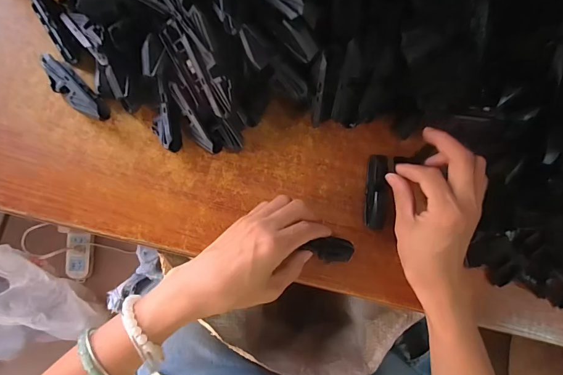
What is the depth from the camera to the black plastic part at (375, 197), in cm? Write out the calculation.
Opposite edges: (380, 154), (375, 230)
Physical size parallel to the image plane ≈ 7.6 cm
Apparent size = sqrt((380 - 375)^2 + (230 - 154)^2) = 76 px
Focal length ≈ 360 px
Distance from the camera = focal length * physical size / apparent size = 360 * 7.6 / 76 = 36.0 cm
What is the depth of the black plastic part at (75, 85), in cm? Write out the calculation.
Opposite edges: (41, 56), (104, 121)
Physical size parallel to the image plane ≈ 8.3 cm
Apparent size = sqrt((104 - 41)^2 + (121 - 56)^2) = 91 px
Distance from the camera = focal length * physical size / apparent size = 360 * 8.3 / 91 = 32.8 cm
